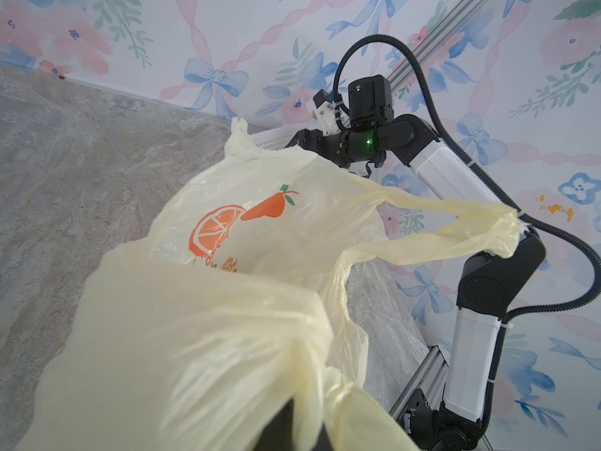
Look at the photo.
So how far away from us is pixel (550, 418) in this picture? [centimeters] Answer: It's 63.5 centimeters away.
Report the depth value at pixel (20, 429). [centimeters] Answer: Approximately 21.8 centimeters.
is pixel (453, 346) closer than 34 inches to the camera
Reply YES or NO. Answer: YES
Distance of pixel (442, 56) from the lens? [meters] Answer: Roughly 0.720 meters.
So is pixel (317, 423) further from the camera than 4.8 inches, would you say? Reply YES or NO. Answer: NO
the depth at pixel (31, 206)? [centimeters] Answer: 29.5 centimeters.
